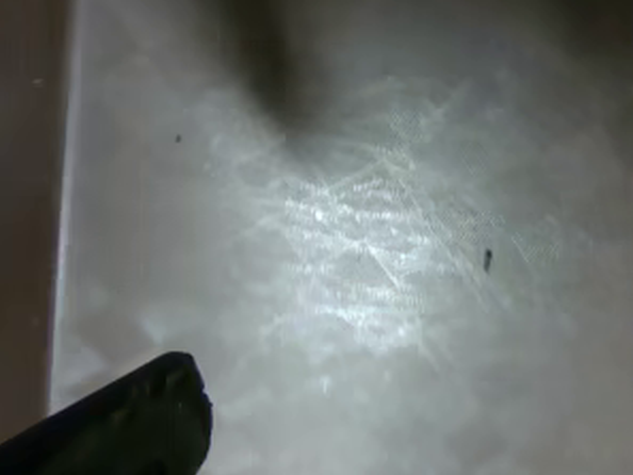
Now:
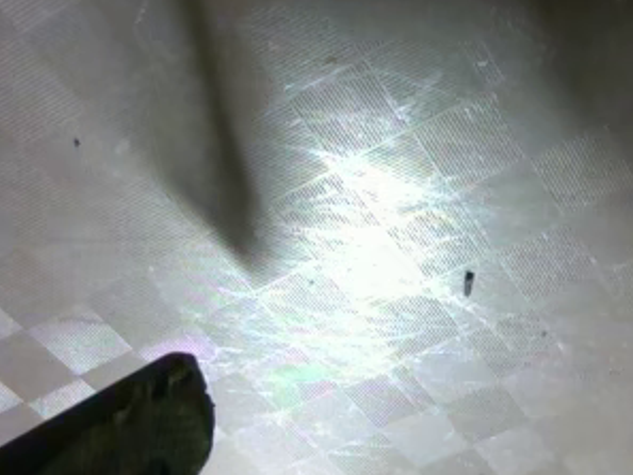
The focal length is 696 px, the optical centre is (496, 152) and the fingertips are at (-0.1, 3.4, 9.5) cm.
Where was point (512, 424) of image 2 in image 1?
[523, 394]
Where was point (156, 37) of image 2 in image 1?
[245, 53]
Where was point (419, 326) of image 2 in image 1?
[446, 299]
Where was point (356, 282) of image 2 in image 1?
[395, 258]
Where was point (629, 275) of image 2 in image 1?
[622, 256]
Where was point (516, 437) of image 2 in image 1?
[527, 406]
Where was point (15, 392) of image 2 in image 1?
[103, 357]
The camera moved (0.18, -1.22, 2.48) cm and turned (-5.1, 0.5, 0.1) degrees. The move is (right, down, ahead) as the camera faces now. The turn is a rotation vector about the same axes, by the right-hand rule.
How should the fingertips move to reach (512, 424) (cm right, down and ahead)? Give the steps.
In image 1: (523, 394)
Lens distortion: small
With the camera's turn undone = (523, 394) rotated by (5.1, -0.5, -0.1) degrees = (517, 326)
Disparity in y = 326 - 424 = -98 px
Pixels from centre = 326 - 152 = 174 px
Depth = (focal length * move down - pixels from centre * move ahead) / disparity = (696 * (-1.22) - 174 * 2.48) / (-98) = (-849.12 - 431.52) / (-98) = -1280.64 / (-98) = 13.1 cm
Right of the camera = (x - centre x) * depth / focal length = (512 - 496) * 13.1 / 696 = 0.3 cm
Down from the camera = (y - centre y) * depth / focal length = (424 - 152) * 13.1 / 696 = 5.1 cm
From the fingertips = (right, down, depth) - fingertips = (0.3, 5.1, 13.1) - (-0.1, 3.4, 9.5) = (0.4, 1.7, 3.6) cm
Would closing now pinch that exact spot? no
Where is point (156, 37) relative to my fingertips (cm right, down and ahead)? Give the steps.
In image 1: (245, 53)
Lens distortion: small
With the camera's turn undone = (245, 53) rotated by (5.1, -0.5, -0.1) degrees = (234, -11)
Disparity in x = 234 - 156 = 78 px
Pixels from centre = 234 - 496 = -262 px
Depth = (focal length * move right - pixels from centre * move ahead) / disparity = (696 * 0.18 - (-262) * 2.48) / 78 = (125.28 - (-649.76)) / 78 = 775.04 / 78 = 9.9 cm
Right of the camera = (x - centre x) * depth / focal length = (156 - 496) * 9.9 / 696 = -4.8 cm
Down from the camera = (y - centre y) * depth / focal length = (37 - 152) * 9.9 / 696 = -1.6 cm
From the fingertips = (right, down, depth) - fingertips = (-4.8, -1.6, 9.9) - (-0.1, 3.4, 9.5) = (-4.7, -5.0, 0.4) cm
Would closing now pinch that exact spot? no
